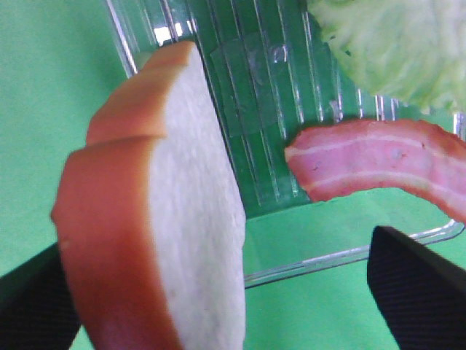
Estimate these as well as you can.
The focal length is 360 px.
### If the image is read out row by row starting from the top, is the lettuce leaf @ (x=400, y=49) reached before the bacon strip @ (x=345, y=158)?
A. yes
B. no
A.

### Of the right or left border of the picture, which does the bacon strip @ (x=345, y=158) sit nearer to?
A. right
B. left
A.

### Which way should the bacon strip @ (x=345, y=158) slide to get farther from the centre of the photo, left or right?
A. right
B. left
A.

